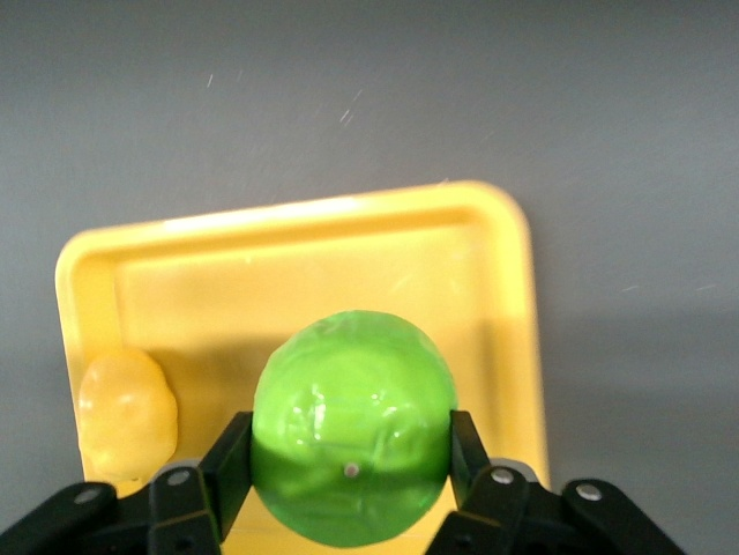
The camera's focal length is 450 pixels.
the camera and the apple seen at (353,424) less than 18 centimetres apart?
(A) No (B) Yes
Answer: B
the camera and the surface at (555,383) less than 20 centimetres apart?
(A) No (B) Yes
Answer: A
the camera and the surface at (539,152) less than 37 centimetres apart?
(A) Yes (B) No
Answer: A
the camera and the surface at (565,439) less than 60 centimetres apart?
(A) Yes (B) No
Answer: A
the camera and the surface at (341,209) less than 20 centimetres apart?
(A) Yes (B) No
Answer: B
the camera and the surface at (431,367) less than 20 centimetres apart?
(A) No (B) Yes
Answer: B
